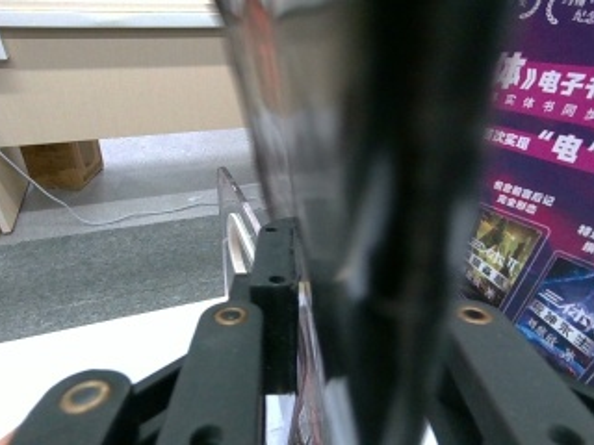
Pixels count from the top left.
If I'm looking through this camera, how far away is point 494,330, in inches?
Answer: About 2.7 in from the camera.
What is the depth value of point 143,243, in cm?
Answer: Roughly 142.4 cm from the viewpoint.
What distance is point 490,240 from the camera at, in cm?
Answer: I'd say 22.2 cm.
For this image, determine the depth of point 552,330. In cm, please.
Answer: It's about 20.0 cm away.
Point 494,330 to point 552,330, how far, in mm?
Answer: approx 164 mm
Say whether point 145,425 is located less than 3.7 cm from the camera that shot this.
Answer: No.
